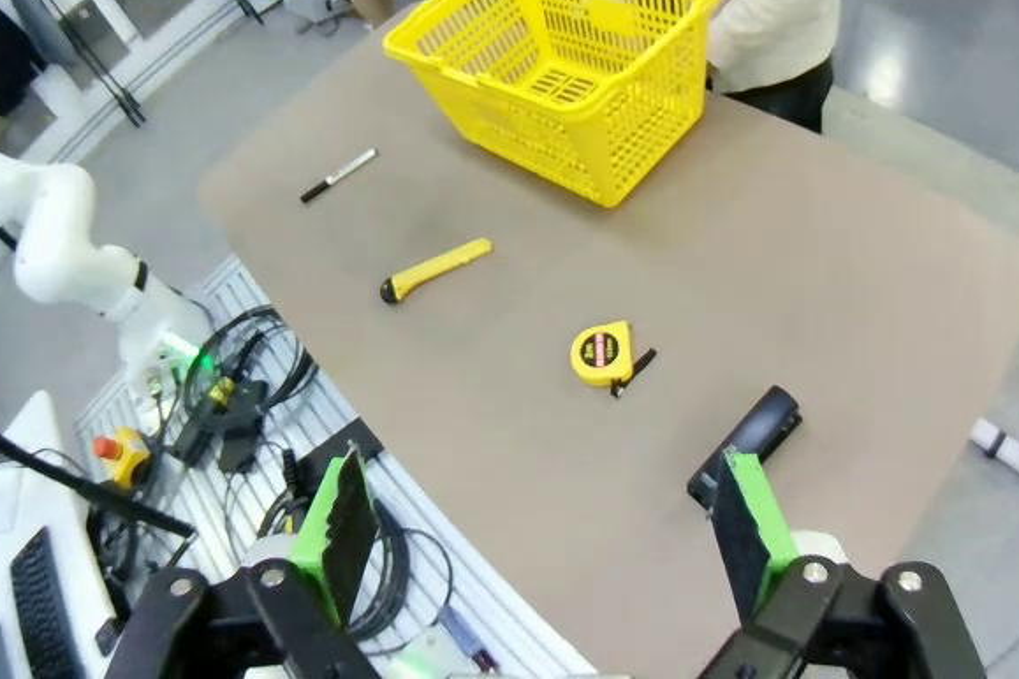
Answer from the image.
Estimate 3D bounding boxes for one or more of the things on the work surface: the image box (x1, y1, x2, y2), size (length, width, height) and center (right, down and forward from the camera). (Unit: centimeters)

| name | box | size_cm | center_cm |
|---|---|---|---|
| black stapler | [686, 385, 803, 510] | [11.2, 3.6, 5.5] | [19.6, 10.0, 50.8] |

